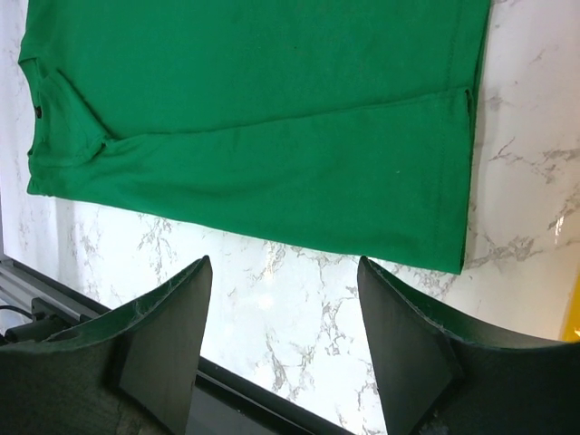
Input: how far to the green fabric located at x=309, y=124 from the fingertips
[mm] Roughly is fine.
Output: 147 millimetres
